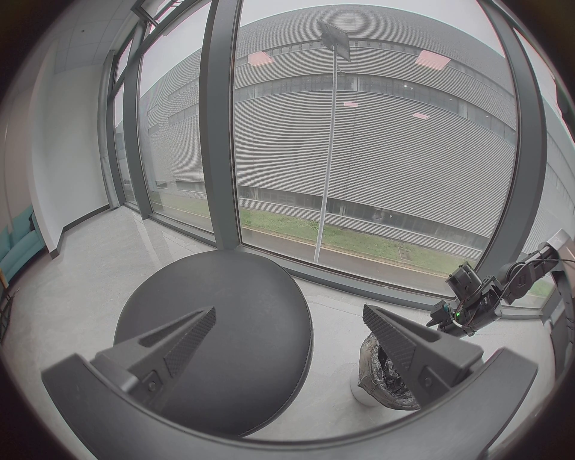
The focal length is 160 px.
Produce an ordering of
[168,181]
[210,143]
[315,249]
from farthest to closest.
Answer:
1. [168,181]
2. [315,249]
3. [210,143]

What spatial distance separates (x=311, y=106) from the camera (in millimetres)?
541

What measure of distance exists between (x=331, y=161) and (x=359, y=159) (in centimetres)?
11.6

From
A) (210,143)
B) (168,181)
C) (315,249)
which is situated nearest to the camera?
(210,143)

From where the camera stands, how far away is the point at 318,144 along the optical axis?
1.991ft

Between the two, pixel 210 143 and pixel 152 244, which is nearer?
pixel 210 143

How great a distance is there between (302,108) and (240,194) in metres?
0.566

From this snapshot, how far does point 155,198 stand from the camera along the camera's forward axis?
1.379 meters

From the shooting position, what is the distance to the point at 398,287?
0.701 meters

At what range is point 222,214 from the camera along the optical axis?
833 millimetres

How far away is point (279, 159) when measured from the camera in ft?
2.305

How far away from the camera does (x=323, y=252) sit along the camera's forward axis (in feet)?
2.695

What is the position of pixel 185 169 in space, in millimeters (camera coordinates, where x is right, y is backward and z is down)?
(-752, -972, -454)

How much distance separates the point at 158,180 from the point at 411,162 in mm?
1908

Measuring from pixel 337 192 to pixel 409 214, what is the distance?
0.336 metres

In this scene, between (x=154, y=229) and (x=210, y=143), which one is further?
(x=154, y=229)

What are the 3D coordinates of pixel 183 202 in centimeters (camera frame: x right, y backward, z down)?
(-88.2, -114.6, -24.7)

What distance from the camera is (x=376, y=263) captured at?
28.40 inches

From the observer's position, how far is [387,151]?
1.658ft

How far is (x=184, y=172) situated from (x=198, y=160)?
20.4 centimetres

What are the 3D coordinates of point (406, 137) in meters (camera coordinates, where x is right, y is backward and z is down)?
(0.460, -0.450, -0.364)

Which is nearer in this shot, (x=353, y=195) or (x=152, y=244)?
(x=353, y=195)

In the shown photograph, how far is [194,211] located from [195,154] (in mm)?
454
